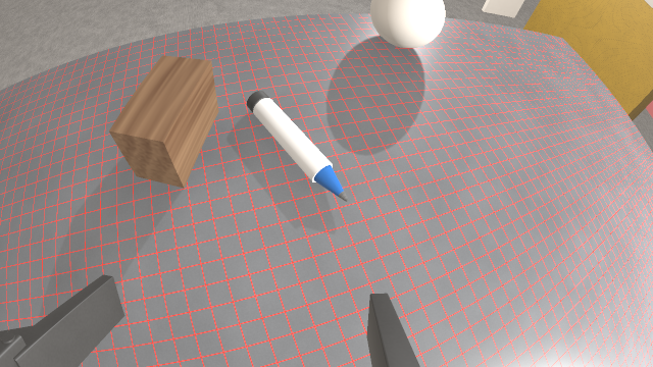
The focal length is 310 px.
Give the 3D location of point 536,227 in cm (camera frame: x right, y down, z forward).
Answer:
(14.8, 3.1, 18.4)

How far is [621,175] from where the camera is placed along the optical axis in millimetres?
242

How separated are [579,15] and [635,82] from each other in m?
0.432

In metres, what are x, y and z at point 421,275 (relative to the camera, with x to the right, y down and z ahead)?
(0.051, 0.049, 0.156)

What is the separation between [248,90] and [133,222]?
0.116 meters

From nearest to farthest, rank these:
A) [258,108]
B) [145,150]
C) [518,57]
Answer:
[145,150] < [258,108] < [518,57]

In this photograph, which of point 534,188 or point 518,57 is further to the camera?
point 518,57

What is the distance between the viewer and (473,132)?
220 millimetres

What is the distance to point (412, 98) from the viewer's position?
0.741 ft

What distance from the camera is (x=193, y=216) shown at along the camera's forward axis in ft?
0.501

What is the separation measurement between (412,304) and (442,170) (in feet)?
0.297

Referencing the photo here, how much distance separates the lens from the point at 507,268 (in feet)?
0.540

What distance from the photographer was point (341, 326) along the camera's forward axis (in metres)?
0.137

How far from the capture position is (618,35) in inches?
33.37

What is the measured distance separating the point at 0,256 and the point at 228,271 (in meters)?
0.158

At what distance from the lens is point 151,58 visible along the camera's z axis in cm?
21.0

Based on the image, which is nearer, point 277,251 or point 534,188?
point 277,251
